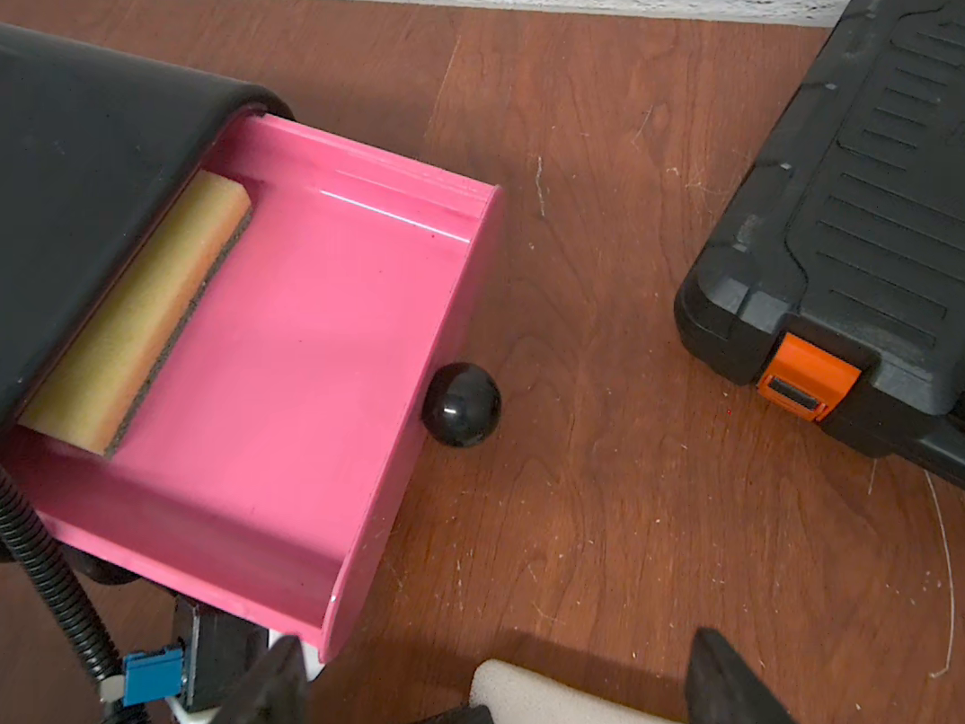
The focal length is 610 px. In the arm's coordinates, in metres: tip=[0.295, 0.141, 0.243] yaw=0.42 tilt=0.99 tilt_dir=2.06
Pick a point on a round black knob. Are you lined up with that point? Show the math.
Round black knob: pixel (462, 401)
Spot straight below the gripper: (545, 688)
Offset right in the picture ≈ -0.028 m
Offset up in the picture ≈ 0.090 m
Picture right, in the arm's axes = (cos(yaw), sin(yaw)) = (cos(0.42), sin(0.42)) = (0.913, 0.408)
Picture up, in the arm's axes = (-sin(yaw), cos(yaw)) = (-0.408, 0.913)
Move = offset right · picture right + offset up · picture up = -0.028 · (0.913, 0.408) + 0.090 · (-0.408, 0.913) = (-0.062, 0.071) m
Target = tip + move = (0.295, 0.141) + (-0.062, 0.071) = (0.233, 0.212) m
Length of the move = √((-0.062)² + 0.071²) = 0.094 m
Lined up (within 0.02 m)? 0.094 ≥ 0.02, so no
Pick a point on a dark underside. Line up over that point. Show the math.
Dark underside: pixel (135, 317)
Spot straight below the gripper: (545, 688)
Offset right in the picture ≈ -0.148 m
Offset up in the picture ≈ 0.111 m
Picture right, in the arm's axes = (cos(yaw), sin(yaw)) = (cos(0.42), sin(0.42)) = (0.913, 0.408)
Picture up, in the arm's axes = (-sin(yaw), cos(yaw)) = (-0.408, 0.913)
Move = offset right · picture right + offset up · picture up = -0.148 · (0.913, 0.408) + 0.111 · (-0.408, 0.913) = (-0.180, 0.041) m
Target = tip + move = (0.295, 0.141) + (-0.180, 0.041) = (0.115, 0.182) m
Length of the move = √((-0.180)² + 0.041²) = 0.185 m
Lined up before moving (within 0.02 m)? 0.185 ≥ 0.02, so no
